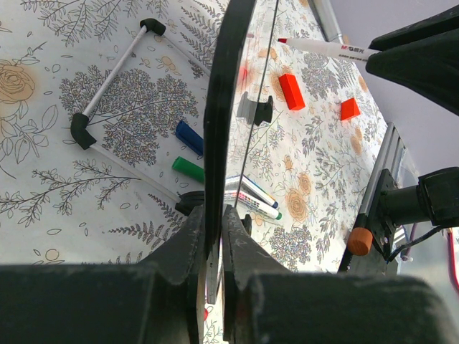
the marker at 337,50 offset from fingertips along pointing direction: 12.2 cm.
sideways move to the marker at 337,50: Right: 8.5 cm.
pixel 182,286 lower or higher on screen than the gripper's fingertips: Lower.
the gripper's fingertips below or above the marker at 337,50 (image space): Below.
